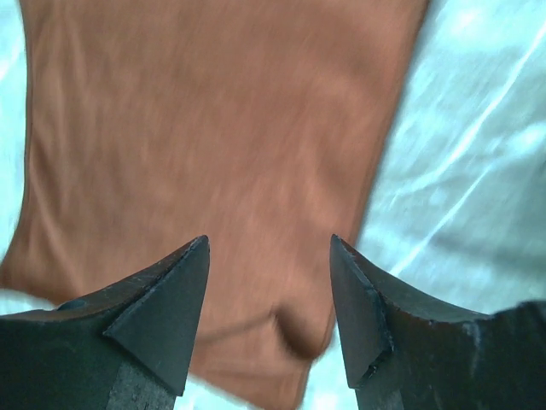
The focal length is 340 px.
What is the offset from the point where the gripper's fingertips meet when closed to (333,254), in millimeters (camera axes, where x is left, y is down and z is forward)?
(-27, 3, -12)

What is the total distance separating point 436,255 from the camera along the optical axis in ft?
0.68

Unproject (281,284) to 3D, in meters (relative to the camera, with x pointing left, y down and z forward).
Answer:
(-0.001, 0.058, 0.240)

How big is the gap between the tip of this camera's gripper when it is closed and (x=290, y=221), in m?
0.08

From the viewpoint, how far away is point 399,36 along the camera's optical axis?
0.634 feet

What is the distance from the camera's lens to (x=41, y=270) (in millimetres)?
329

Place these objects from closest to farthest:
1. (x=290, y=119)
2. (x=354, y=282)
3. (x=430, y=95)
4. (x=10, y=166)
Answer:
(x=354, y=282)
(x=430, y=95)
(x=290, y=119)
(x=10, y=166)

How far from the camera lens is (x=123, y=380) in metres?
0.07

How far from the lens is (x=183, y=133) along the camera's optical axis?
0.827ft

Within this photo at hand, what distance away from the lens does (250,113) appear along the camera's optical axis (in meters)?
0.23

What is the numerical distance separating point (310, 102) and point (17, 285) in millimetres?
337

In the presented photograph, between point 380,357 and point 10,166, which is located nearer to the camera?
point 380,357

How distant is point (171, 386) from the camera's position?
9.8cm

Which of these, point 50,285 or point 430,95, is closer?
point 430,95

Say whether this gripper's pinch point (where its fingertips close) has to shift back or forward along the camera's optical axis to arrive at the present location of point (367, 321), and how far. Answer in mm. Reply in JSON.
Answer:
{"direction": "back", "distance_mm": 66}

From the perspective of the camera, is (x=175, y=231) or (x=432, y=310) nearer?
(x=432, y=310)

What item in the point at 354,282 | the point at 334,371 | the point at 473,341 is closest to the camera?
the point at 473,341

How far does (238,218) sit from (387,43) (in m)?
0.15

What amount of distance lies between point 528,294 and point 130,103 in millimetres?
303

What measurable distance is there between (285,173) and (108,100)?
0.16 meters

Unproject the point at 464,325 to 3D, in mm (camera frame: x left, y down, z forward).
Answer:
(-23, 15, 41)

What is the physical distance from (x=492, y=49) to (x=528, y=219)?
0.10m

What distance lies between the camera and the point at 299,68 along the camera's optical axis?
0.21 m

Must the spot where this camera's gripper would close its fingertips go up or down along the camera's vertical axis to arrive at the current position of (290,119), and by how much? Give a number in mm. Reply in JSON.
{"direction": "up", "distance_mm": 74}

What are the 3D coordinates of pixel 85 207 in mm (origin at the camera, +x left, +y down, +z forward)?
(172, 4, 294)

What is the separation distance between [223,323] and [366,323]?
0.667 feet

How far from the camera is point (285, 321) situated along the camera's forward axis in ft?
0.80
